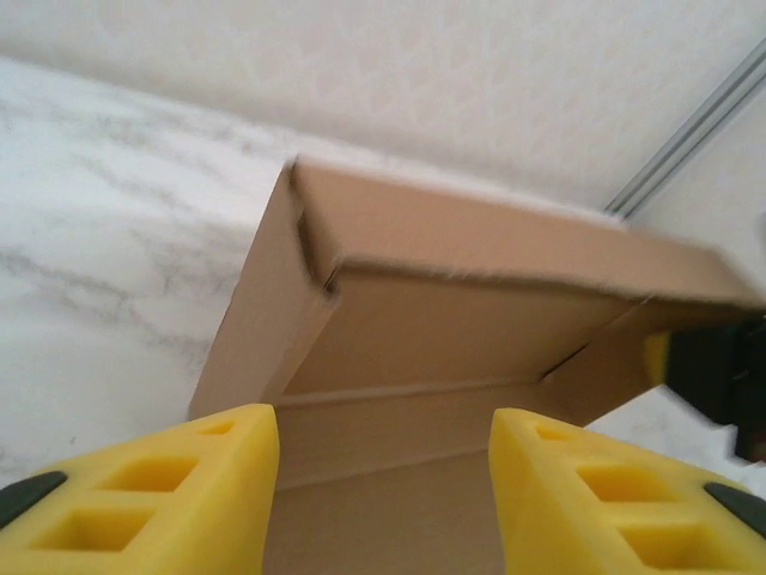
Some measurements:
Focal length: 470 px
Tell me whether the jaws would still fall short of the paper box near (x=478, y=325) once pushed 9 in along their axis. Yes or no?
No
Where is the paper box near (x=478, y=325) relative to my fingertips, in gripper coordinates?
Right by 1.9 in; down by 2.8 in; forward by 5.6 in
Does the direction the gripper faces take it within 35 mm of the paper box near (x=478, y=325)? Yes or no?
No
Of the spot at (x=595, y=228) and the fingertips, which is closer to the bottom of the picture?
The fingertips
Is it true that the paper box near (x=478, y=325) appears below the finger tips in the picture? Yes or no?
No
